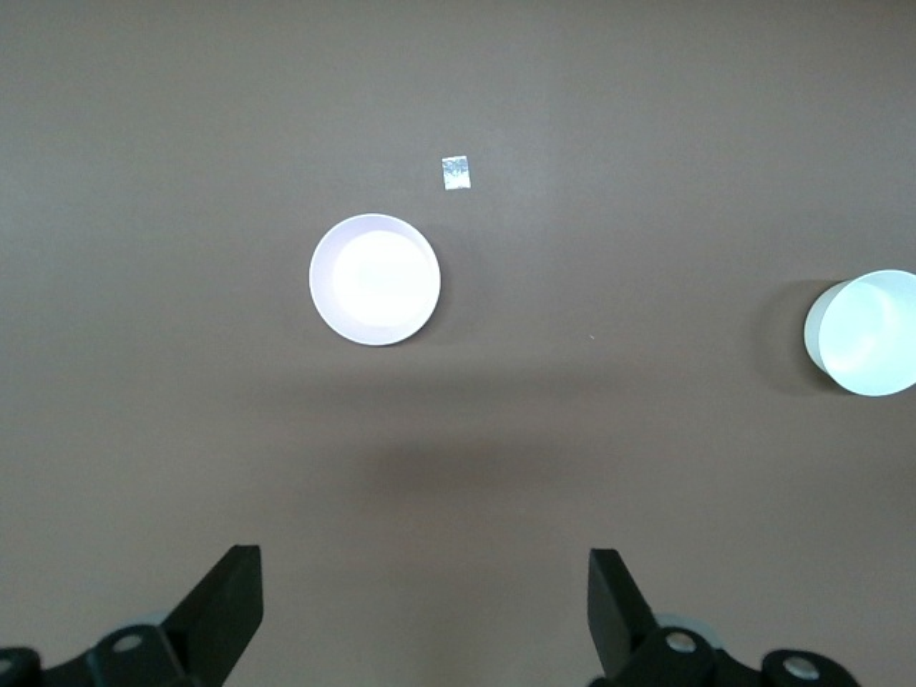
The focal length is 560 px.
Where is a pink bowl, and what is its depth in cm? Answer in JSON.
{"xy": [375, 281], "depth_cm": 54.6}
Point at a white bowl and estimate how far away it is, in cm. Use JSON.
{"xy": [862, 332], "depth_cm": 54.3}
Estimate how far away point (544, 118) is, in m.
0.523
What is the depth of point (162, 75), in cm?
51.8
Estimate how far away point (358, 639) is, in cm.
60.7
